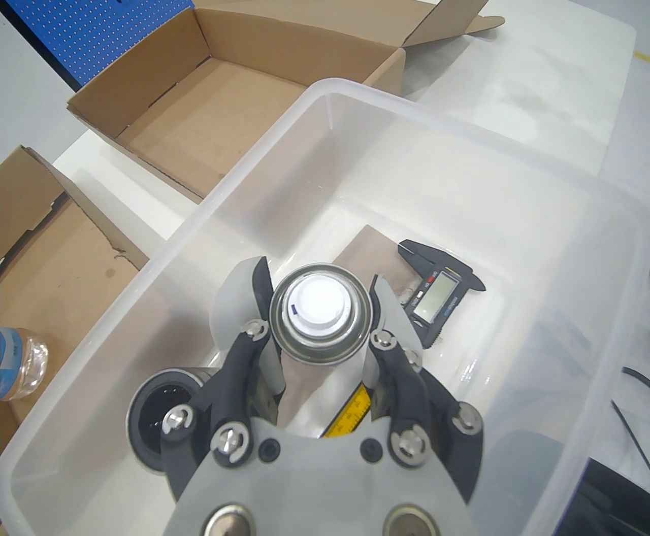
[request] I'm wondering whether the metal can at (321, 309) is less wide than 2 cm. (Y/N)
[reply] N
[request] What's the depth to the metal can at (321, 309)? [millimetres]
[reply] 106 mm
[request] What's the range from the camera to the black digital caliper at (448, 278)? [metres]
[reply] 0.181 m
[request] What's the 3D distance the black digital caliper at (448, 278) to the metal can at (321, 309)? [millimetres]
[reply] 122 mm
